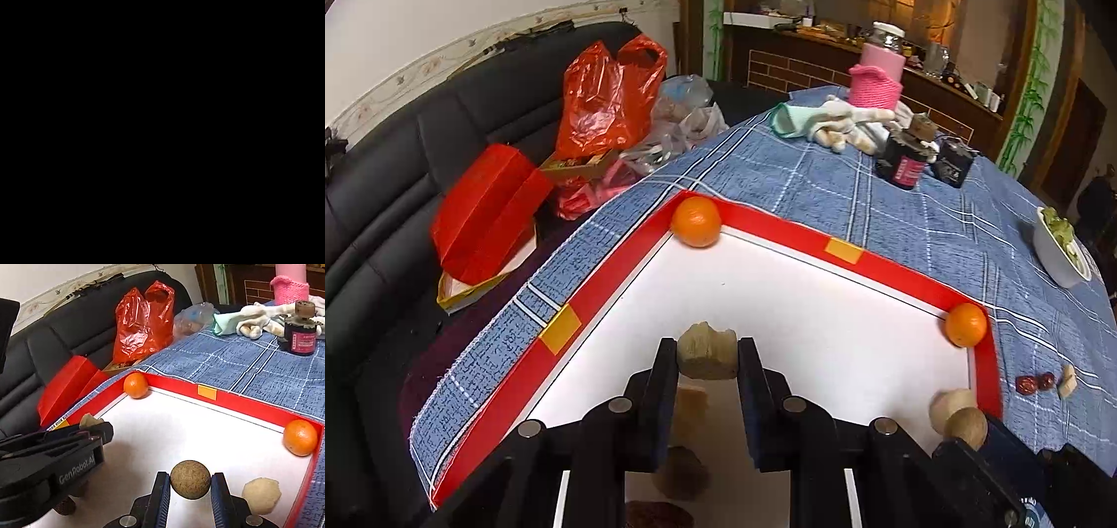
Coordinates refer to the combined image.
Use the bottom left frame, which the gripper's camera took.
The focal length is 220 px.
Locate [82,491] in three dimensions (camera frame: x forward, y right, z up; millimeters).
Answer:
(192, -80, -90)

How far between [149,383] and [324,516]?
266 millimetres

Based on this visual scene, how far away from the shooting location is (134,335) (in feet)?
2.878

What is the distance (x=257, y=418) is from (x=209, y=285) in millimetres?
1608

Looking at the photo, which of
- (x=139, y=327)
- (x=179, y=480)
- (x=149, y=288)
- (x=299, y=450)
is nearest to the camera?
(x=179, y=480)

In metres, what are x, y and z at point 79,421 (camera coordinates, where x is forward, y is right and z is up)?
(0.274, -0.109, -0.030)

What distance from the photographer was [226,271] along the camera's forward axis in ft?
4.156

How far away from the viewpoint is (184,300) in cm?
138.6

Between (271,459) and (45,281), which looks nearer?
(271,459)

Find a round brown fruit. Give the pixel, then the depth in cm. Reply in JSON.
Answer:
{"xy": [190, 479], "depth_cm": 11.1}

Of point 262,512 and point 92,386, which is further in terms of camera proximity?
point 92,386

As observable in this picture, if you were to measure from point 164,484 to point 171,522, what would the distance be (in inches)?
3.05

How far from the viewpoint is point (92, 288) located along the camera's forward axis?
46.65 inches

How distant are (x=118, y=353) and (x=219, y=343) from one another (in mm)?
586

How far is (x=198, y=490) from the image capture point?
0.361ft

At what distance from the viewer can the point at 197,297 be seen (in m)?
1.744

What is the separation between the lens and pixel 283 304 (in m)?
0.358

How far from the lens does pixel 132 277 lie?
124.9 centimetres

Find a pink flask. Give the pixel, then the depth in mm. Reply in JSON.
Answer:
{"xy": [290, 278], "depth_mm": 352}
